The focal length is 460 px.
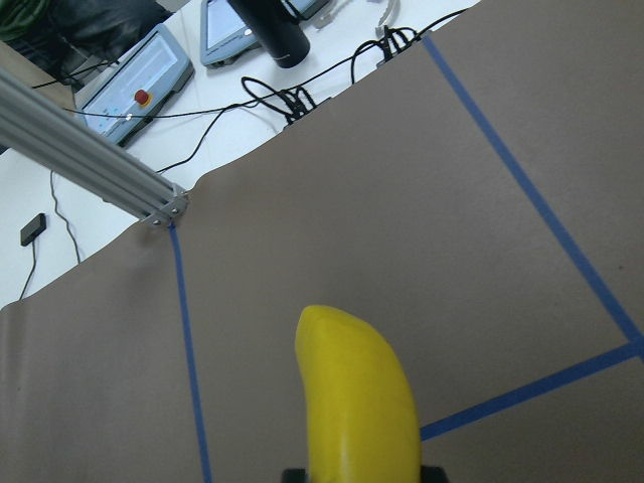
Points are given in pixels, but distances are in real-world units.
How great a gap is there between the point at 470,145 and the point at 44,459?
2.045 ft

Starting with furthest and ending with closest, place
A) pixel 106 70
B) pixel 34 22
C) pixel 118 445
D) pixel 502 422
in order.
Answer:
pixel 34 22
pixel 106 70
pixel 118 445
pixel 502 422

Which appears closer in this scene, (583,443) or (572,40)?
(583,443)

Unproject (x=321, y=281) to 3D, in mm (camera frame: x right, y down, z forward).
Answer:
(-1, 43, 482)

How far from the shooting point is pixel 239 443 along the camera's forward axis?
452 millimetres

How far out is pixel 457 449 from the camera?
36.0 cm

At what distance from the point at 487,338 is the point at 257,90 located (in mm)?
622

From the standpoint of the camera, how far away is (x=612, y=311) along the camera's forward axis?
347mm

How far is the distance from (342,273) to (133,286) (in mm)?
311

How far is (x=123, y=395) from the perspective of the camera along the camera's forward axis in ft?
1.808

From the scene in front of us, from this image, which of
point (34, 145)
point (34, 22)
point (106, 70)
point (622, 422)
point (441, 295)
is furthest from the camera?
point (34, 22)

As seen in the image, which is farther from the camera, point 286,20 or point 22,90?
point 286,20

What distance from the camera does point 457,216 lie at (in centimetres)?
43.7

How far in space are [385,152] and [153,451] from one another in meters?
0.409

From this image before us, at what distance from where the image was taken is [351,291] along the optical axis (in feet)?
1.509

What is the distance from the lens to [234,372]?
488 mm

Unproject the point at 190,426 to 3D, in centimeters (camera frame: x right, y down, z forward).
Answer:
(-13.9, 19.6, 48.8)

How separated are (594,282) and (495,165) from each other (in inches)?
5.44

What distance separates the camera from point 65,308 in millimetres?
672

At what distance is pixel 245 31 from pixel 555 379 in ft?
2.586

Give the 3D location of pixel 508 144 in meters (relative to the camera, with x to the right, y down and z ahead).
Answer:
(0.177, -0.091, 0.441)

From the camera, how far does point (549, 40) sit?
464mm
